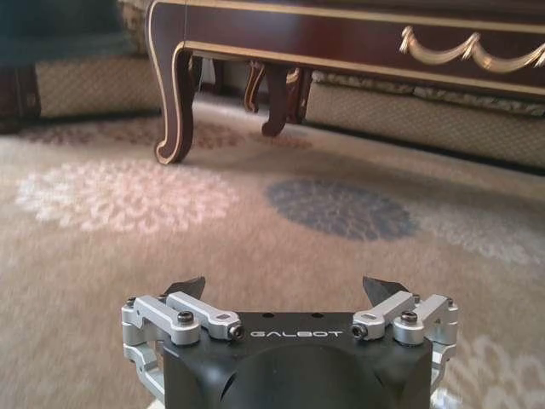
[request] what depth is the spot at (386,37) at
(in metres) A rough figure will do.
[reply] Somewhere near 0.62 m.
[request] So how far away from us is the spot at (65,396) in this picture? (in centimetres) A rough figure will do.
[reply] 28 cm.
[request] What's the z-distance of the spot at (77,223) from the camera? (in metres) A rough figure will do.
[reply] 0.56 m or so.
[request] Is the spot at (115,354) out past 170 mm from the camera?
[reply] yes
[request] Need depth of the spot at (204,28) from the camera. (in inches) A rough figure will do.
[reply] Depth: 30 in.
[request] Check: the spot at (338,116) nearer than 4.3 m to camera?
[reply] yes
